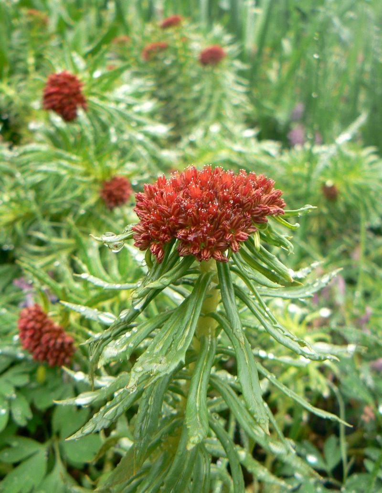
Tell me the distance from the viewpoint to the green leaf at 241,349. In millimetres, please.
roughly 259 mm
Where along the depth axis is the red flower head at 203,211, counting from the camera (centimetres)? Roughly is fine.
roughly 25 cm
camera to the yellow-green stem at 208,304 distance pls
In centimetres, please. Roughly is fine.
roughly 28 cm
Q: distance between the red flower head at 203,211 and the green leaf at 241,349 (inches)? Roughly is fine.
roughly 2 in
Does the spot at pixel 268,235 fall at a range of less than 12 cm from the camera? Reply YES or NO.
NO
